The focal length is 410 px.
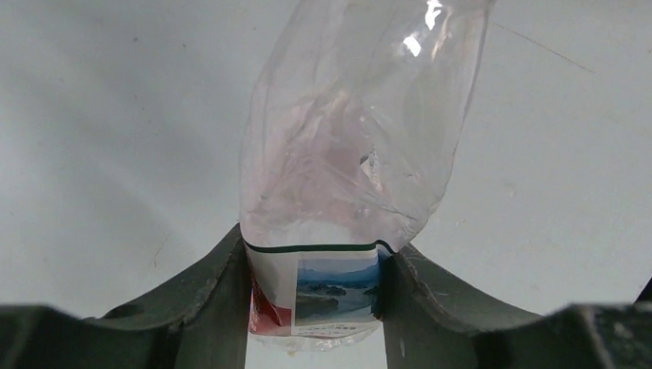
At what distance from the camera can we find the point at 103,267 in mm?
368

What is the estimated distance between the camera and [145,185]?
0.366m

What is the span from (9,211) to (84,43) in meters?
0.185

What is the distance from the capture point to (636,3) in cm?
27.2

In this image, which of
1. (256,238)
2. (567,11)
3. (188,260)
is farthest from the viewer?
(188,260)

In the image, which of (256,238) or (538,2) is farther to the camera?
(538,2)

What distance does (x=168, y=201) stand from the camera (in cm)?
35.7

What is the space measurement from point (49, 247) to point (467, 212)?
381 millimetres

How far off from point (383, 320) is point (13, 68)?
49.3 centimetres

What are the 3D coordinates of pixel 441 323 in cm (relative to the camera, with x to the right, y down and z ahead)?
(1.9, 2.3, 6.6)

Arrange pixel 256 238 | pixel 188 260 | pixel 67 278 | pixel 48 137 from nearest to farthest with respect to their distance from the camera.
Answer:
1. pixel 256 238
2. pixel 188 260
3. pixel 67 278
4. pixel 48 137

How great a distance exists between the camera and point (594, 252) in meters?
0.262

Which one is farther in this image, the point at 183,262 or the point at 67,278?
the point at 67,278

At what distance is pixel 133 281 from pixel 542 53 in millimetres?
373

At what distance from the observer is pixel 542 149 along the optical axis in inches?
10.94

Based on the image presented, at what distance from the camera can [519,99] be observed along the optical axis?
0.937 feet

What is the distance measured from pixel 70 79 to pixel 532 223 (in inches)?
17.19

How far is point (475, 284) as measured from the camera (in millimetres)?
280

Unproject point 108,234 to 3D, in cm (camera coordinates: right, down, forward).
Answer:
(-19.7, 4.5, 37.1)

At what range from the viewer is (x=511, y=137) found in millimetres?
284

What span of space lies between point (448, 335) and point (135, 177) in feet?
1.193

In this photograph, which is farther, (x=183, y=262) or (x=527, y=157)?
(x=183, y=262)

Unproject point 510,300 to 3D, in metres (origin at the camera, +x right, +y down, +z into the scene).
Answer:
(0.124, 0.078, 0.273)
